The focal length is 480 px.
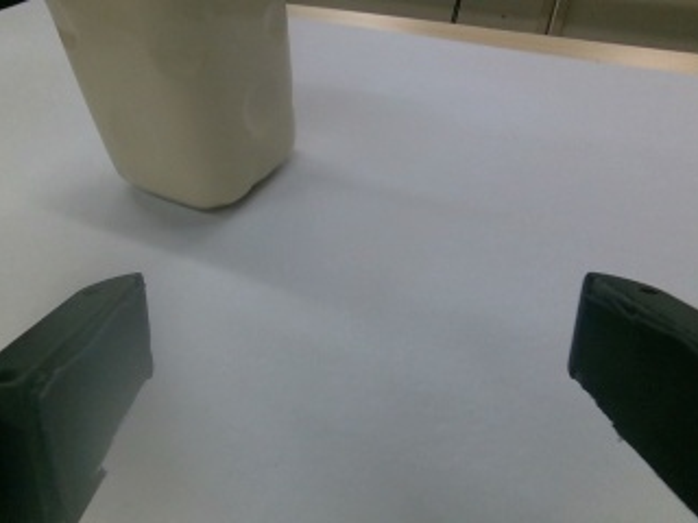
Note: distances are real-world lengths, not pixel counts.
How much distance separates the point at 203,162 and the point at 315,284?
75 mm

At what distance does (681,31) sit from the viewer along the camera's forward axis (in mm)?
1261

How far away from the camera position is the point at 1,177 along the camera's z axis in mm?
262

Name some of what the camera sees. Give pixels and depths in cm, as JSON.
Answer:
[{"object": "cup", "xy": [186, 92], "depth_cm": 18.6}, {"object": "tabletop", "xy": [467, 219], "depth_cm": 23.2}]

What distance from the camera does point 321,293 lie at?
19.8 centimetres

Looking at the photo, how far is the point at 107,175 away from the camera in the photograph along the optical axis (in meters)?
0.262

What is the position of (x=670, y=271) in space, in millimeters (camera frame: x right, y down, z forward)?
(134, 4, 206)

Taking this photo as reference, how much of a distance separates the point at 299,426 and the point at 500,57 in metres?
0.327

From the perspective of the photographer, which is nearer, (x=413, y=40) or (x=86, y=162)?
(x=86, y=162)

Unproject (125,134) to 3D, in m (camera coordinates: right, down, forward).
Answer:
(-0.104, -0.059, 0.213)

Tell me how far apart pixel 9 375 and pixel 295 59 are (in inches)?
14.19

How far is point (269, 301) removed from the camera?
0.194 m

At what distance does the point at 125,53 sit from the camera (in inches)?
7.03

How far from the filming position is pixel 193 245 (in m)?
0.219

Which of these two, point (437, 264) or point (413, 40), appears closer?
point (437, 264)

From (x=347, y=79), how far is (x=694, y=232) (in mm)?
232

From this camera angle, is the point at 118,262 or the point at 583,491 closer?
the point at 583,491

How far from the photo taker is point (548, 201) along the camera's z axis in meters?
0.240
